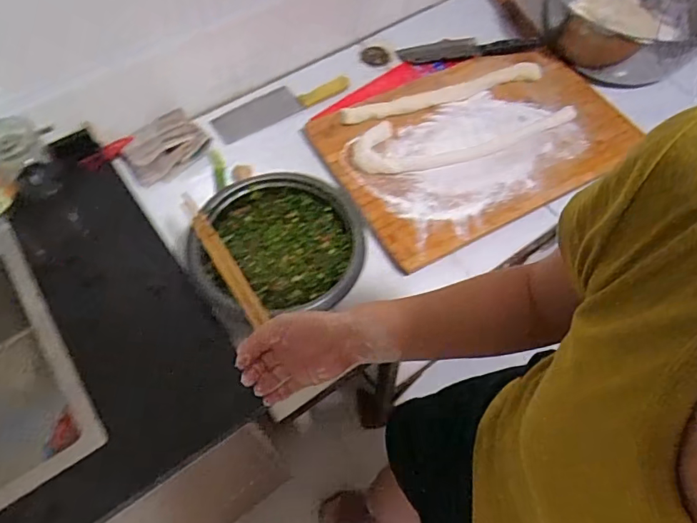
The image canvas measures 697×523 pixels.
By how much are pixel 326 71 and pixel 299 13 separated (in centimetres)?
22.8

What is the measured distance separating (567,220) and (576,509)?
194 mm

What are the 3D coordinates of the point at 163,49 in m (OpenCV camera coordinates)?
(-0.332, -0.381, 0.917)

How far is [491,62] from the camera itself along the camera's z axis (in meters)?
1.047

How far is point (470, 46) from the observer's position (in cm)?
108.6

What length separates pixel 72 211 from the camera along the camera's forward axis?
902 mm

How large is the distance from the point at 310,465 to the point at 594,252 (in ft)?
4.028

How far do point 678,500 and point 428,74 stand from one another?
94.8 cm

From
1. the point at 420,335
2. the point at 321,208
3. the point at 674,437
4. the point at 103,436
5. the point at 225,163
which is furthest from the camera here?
the point at 225,163

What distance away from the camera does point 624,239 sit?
0.959 feet

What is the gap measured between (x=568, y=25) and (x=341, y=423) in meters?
1.116

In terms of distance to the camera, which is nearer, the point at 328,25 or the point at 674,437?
the point at 674,437

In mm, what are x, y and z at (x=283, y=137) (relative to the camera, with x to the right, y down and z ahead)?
(-128, -243, 999)

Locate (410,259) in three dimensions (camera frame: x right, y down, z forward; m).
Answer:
(0.102, -0.003, 0.829)

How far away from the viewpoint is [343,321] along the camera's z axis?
0.489 m

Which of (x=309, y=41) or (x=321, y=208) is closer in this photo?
(x=321, y=208)

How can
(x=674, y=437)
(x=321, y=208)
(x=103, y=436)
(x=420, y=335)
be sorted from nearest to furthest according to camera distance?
(x=674, y=437)
(x=420, y=335)
(x=103, y=436)
(x=321, y=208)

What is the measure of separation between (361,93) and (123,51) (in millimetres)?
445

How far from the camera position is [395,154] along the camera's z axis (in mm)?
930

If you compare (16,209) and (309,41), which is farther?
(309,41)

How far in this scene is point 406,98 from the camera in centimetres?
99.4

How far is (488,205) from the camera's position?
2.902 ft

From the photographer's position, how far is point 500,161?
933mm
